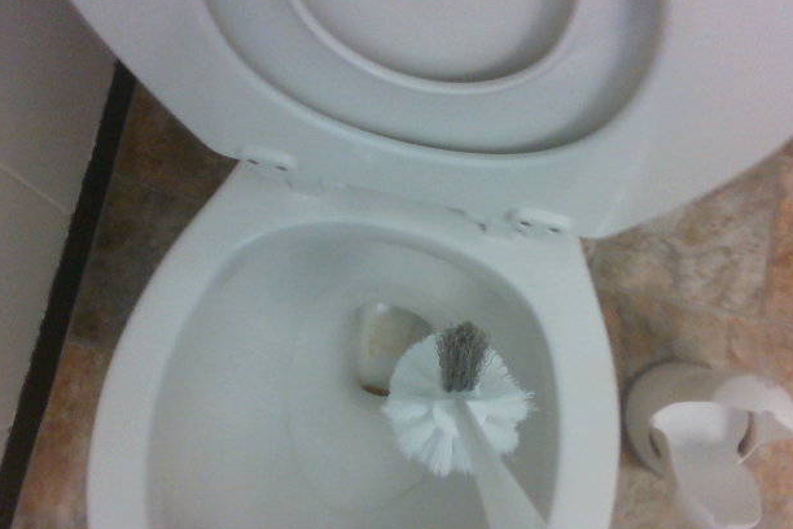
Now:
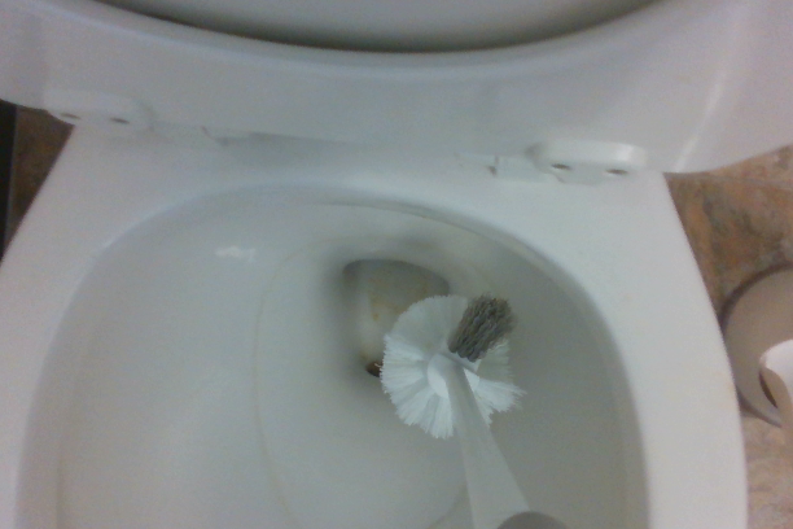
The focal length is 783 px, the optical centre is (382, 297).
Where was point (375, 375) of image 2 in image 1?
[372, 394]
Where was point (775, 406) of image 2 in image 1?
[660, 460]
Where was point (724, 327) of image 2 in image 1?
[625, 401]
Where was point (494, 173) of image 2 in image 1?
[484, 228]
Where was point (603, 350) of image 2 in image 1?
[538, 347]
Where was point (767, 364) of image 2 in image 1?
[655, 425]
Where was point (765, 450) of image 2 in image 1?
[650, 498]
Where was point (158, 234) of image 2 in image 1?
[266, 246]
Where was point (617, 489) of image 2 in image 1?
[539, 437]
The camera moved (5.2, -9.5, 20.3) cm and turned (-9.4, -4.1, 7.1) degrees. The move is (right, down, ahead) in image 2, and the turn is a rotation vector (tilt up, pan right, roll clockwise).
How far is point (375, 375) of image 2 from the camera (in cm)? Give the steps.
In image 1: (372, 394)
Lens distortion: small
Corrected for the turn = (372, 394) rotated by (9.4, 4.1, -7.1) degrees = (432, 262)
Disparity in y = 262 - 375 = -113 px
Pixels from centre = 262 - 297 = -35 px
Depth = (focal length * move down - pixels from centre * move ahead) / disparity = (783 * (-9.5) - (-35) * 20.3) / (-113) = (-7438.5 - (-710.5)) / (-113) = -6728 / (-113) = 59.5 cm
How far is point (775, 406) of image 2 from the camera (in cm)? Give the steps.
In image 1: (660, 460)
Lens distortion: small
Corrected for the turn = (660, 460) rotated by (9.4, 4.1, -7.1) degrees = (730, 293)
Disparity in y = 293 - 406 = -113 px
Pixels from centre = 293 - 297 = -4 px
Depth = (focal length * move down - pixels from centre * move ahead) / disparity = (783 * (-9.5) - (-4) * 20.3) / (-113) = (-7438.5 - (-81.2)) / (-113) = -7357.3 / (-113) = 65.1 cm
